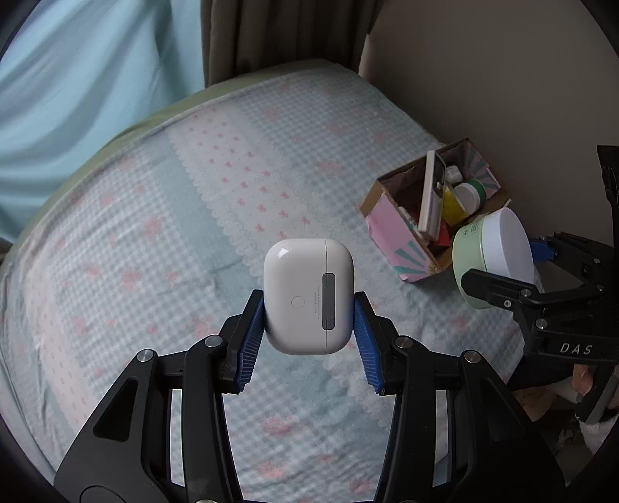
In terms of distance from the camera, by what margin does the surface at (178, 203) exceed the surface at (205, 355)? Measure in centimeters. ~33.0 centimeters
The surface at (477, 225) is how far from the camera? Measure in centimeters. ~13.7 centimeters
Tell me the distance from the camera to the surface at (252, 93). Measure in centimeters. ~52.1 centimeters
Tell me the distance from the camera to the surface at (239, 337). Measure in centimeters. ~8.0 centimeters
What's the distance to the surface at (301, 94) from the camera position? Measure in centimeters. ~54.7 centimeters
Work out how far the surface at (272, 36) is from the camera's viewpoint. Measure in centimeters. ~54.4 centimeters
Give the 3D distance separating the surface at (239, 337) and the surface at (477, 225). Measure in centimeters. ~16.0 centimeters
